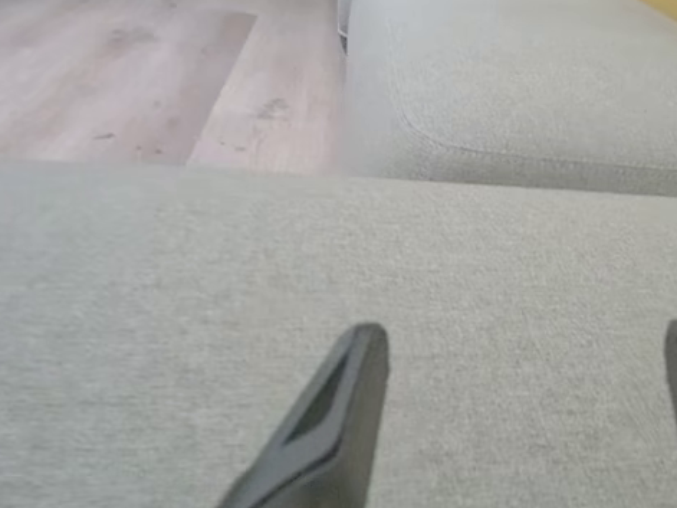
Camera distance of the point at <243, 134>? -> 143.9 centimeters
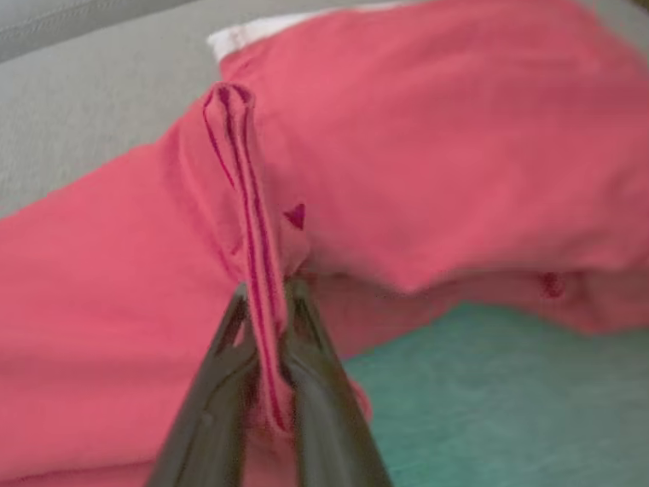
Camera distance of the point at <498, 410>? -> 13.4 centimeters
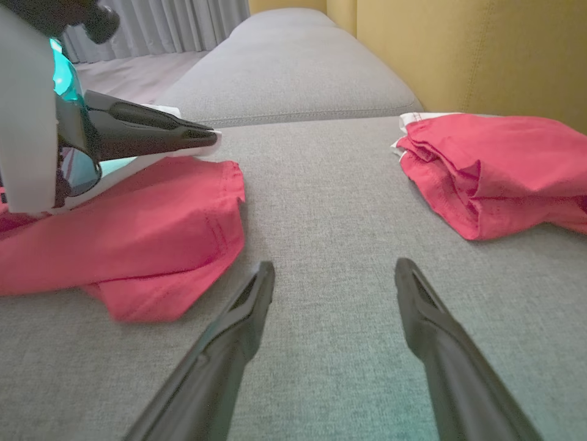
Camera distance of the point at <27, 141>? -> 15.1 centimeters
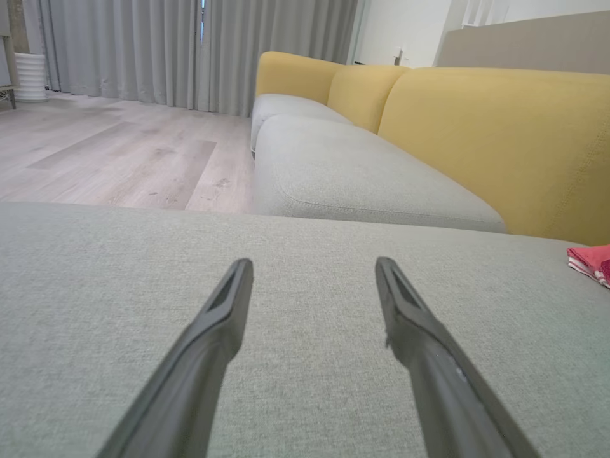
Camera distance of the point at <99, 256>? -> 26.9 centimeters
